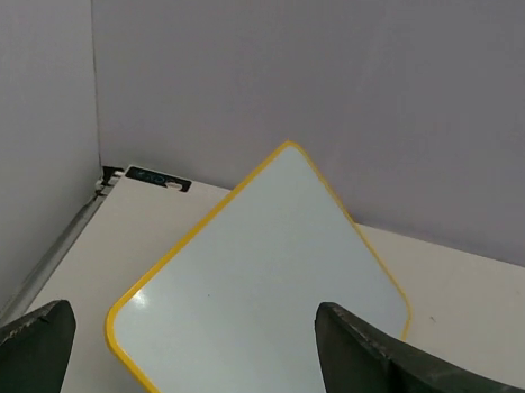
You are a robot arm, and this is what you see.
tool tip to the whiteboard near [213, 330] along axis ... 108 mm
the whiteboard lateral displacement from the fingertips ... 8 mm right
